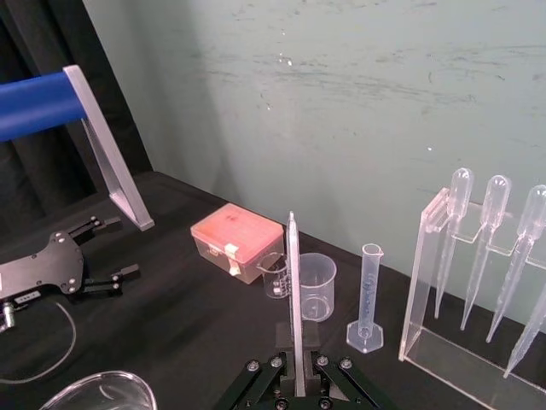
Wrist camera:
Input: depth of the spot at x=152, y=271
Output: 51.7 cm from the camera.
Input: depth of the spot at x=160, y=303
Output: 45.8 cm from the camera.
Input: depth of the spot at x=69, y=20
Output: 73.8 cm from the camera.
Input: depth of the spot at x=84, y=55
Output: 77.8 cm from the camera.
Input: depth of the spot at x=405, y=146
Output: 64.2 cm from the camera.
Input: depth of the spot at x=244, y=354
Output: 38.2 cm from the camera.
